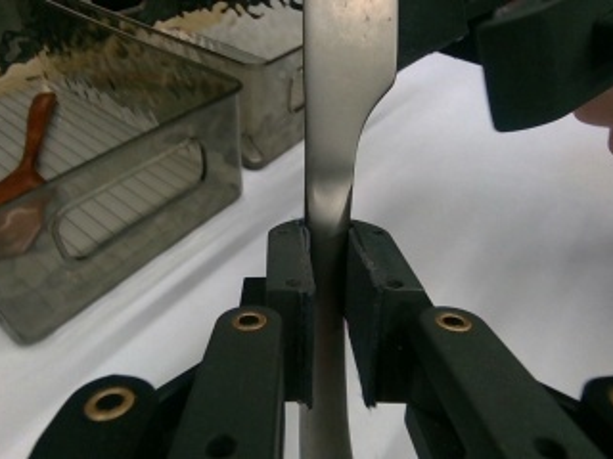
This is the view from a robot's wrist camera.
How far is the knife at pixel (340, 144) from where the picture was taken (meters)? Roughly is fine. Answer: 0.10m.
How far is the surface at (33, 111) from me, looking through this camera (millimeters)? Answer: 304mm.
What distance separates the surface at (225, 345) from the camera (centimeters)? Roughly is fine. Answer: 6cm.
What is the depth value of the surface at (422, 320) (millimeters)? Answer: 70mm.
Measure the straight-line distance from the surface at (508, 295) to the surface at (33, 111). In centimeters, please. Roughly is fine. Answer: 35cm.
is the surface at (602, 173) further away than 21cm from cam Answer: Yes.
